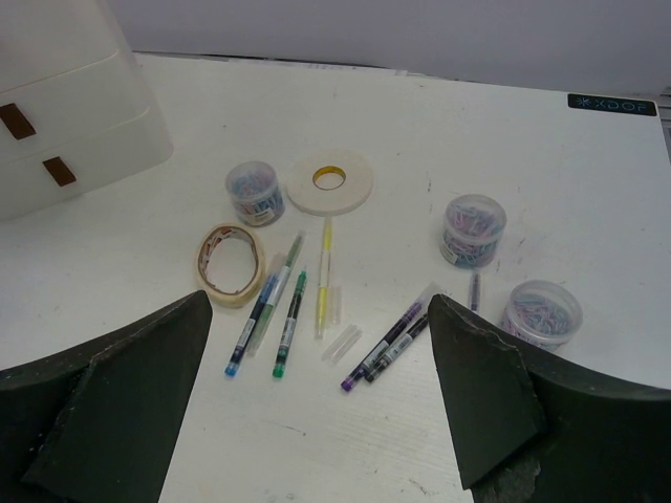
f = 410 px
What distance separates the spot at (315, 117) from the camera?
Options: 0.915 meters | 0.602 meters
0.602 meters
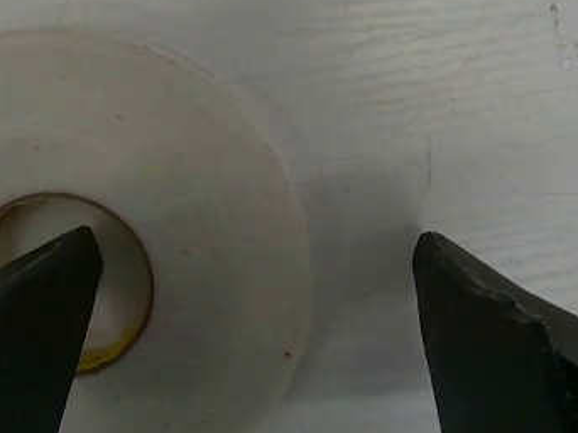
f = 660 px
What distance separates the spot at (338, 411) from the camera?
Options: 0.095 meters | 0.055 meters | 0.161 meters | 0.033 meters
0.161 meters
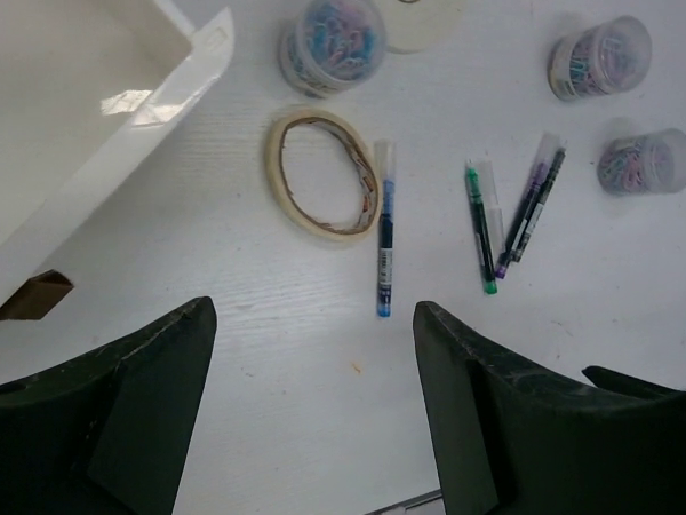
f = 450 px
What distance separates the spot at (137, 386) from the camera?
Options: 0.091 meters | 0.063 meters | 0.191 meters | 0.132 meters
0.091 meters
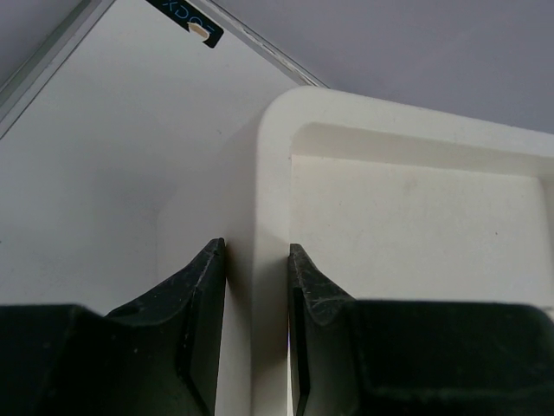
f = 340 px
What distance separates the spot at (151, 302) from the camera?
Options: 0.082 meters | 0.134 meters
0.082 meters
